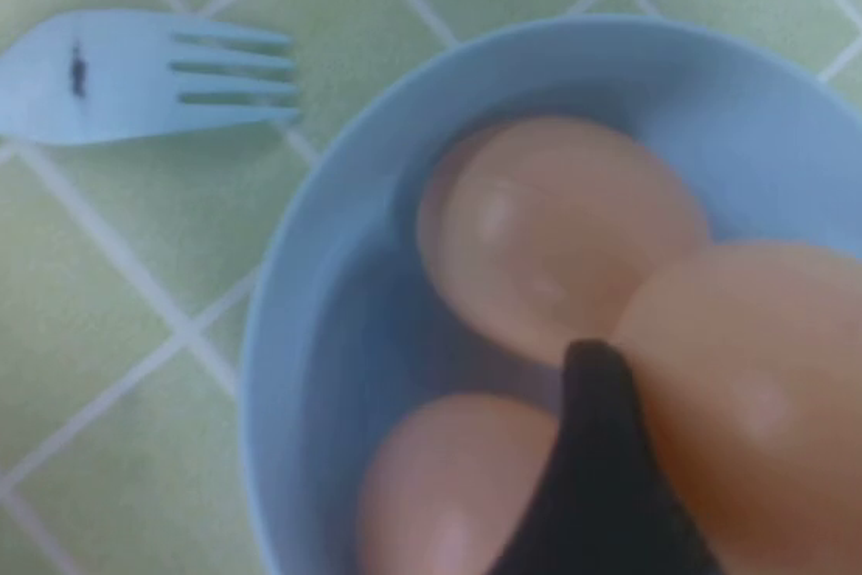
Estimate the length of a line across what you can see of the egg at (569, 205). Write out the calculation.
True size ≈ 4.6 cm
Opposite edges: (457, 311), (636, 143)
Apparent size = √((636 - 457)² + (311 - 143)²) = 245 px
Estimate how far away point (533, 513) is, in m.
0.076
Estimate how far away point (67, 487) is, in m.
0.170
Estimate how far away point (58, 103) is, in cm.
18.3
